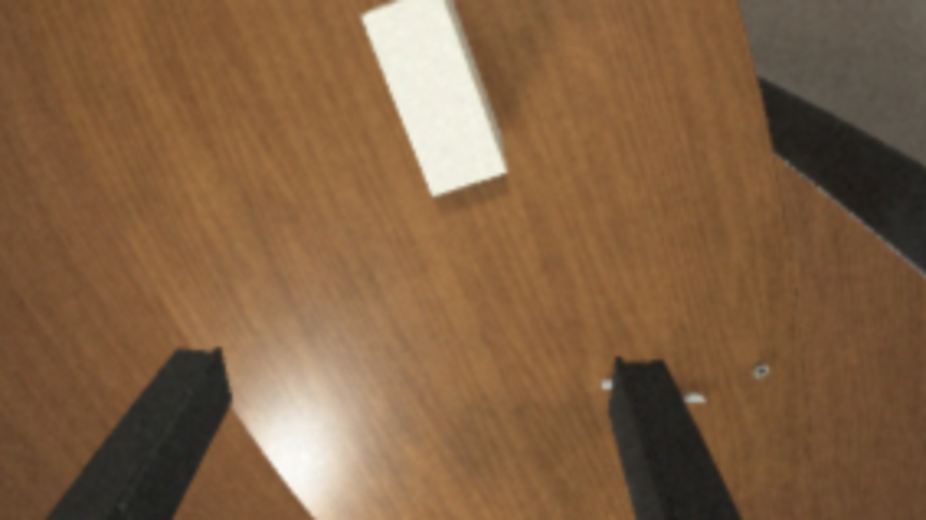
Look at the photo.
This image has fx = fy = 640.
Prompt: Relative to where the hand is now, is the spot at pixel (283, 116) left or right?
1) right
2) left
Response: 2

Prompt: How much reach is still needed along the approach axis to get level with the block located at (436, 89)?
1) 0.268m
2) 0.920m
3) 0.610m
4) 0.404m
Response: 1

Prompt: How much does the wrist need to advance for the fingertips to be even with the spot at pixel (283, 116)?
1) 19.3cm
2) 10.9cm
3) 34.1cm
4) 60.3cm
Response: 3

